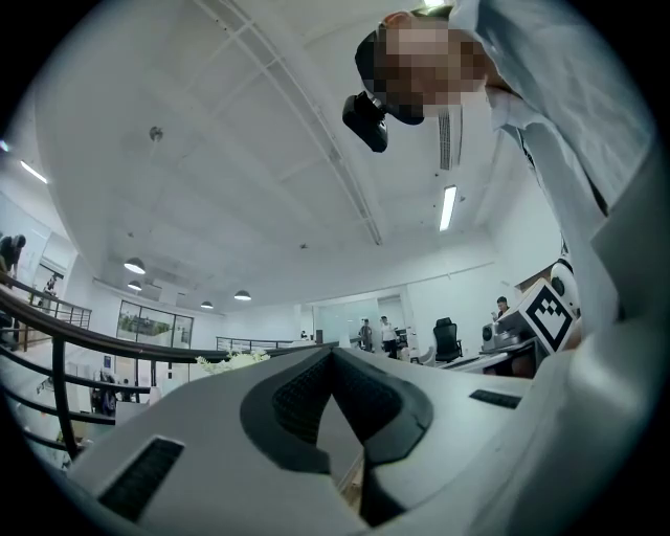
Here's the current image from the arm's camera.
Seen from the camera, which is farther off, the spot at (442, 290) or the flowers located at (232, 360)?
The spot at (442, 290)
Tell me by how much the spot at (331, 269) is farther from the camera than the spot at (298, 232).
0.66m
What's the z-distance of the spot at (427, 238) from the camera?
3.87m
camera to the spot at (445, 147) longer than camera to the spot at (464, 190)? Write 1 for yes and 0 for no.
0
Distance of the spot at (426, 298) from the lens?
3.61m
